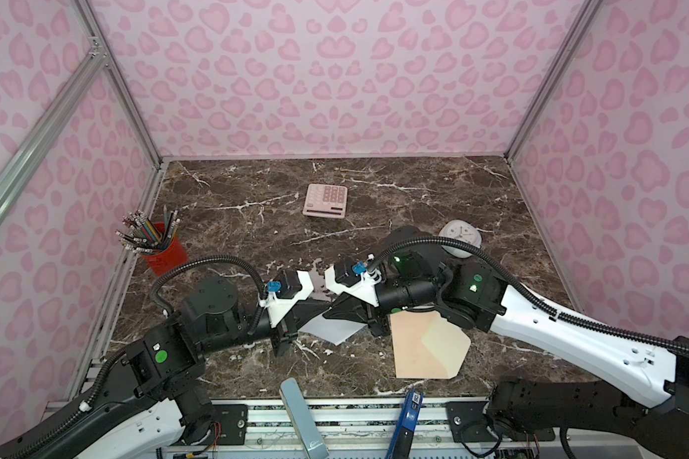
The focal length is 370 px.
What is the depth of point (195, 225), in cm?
106.5
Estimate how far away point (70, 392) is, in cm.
83.9
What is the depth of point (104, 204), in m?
0.999
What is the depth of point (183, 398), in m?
0.653
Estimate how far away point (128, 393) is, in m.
0.462
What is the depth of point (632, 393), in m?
0.419
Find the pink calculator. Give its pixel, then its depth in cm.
(324, 201), 109.3 cm
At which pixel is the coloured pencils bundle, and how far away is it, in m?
(139, 233), 0.864 m
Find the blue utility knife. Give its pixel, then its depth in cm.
(402, 437), 72.0 cm
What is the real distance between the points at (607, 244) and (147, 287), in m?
1.133
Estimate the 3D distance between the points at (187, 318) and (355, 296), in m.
0.237
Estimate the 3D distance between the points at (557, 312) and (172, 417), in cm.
60.5
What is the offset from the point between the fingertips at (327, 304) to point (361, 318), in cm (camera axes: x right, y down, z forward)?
5.6, 2.3, 0.1
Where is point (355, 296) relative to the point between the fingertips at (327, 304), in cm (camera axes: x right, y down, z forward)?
3.9, -3.0, -6.0
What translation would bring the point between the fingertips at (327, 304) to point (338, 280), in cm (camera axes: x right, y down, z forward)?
1.3, -6.0, -8.0
